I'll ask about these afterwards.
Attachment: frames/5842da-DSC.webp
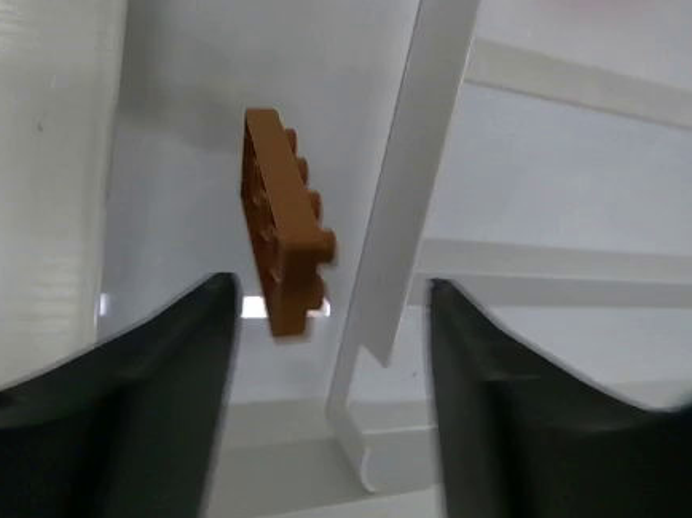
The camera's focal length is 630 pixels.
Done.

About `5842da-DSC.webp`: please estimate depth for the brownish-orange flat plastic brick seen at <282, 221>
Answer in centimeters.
That's 15 centimeters.
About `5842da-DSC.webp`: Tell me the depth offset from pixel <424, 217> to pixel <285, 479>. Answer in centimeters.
I'd say 4 centimeters.
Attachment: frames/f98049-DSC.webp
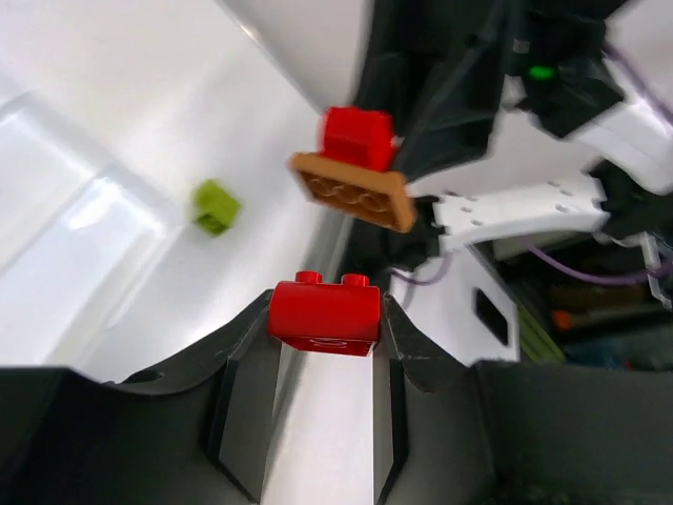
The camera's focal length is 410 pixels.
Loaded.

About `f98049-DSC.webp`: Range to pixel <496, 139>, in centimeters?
75 centimeters.
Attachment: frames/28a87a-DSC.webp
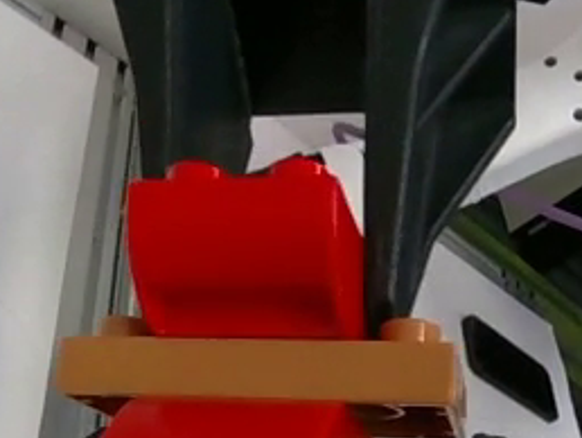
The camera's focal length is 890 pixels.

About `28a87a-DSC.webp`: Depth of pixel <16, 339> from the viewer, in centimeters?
Estimated at 50 centimeters.
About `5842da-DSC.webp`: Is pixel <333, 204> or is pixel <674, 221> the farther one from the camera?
Pixel <674, 221> is farther.
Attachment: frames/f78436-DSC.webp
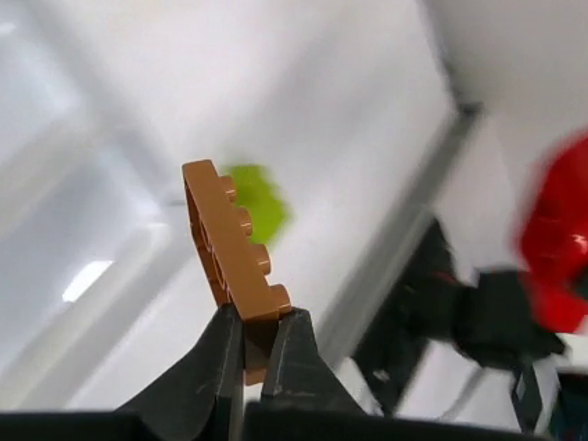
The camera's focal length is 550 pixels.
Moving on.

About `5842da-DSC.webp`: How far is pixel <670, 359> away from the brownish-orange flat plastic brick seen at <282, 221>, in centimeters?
That's roughly 30 centimeters.
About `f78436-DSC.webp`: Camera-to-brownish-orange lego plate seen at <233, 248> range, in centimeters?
It's 15 centimeters away.
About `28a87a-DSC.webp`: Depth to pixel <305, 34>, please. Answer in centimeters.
21 centimeters or so.
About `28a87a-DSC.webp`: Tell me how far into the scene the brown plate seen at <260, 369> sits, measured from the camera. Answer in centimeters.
The brown plate seen at <260, 369> sits about 13 centimeters away.
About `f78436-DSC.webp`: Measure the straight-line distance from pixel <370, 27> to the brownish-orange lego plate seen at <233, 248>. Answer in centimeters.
Straight line: 39 centimeters.
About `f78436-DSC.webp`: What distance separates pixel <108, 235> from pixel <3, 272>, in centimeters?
roughly 6 centimeters
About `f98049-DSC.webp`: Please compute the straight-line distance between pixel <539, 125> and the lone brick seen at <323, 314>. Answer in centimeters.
I'd say 29 centimeters.
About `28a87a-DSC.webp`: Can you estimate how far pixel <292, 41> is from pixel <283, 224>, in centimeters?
Just about 9 centimeters.
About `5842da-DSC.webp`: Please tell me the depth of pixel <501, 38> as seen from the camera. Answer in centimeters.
It's roughly 23 centimeters from the lens.
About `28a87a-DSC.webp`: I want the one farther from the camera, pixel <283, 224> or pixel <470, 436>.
Pixel <470, 436> is further away.
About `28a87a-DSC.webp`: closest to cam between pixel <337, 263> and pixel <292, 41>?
It looks like pixel <337, 263> is nearer.
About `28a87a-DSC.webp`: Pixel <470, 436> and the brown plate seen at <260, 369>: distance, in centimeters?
It comes to 70 centimeters.
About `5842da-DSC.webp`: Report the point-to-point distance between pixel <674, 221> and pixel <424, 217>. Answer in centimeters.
That's roughly 17 centimeters.
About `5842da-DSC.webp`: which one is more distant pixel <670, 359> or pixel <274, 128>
The more distant is pixel <670, 359>.
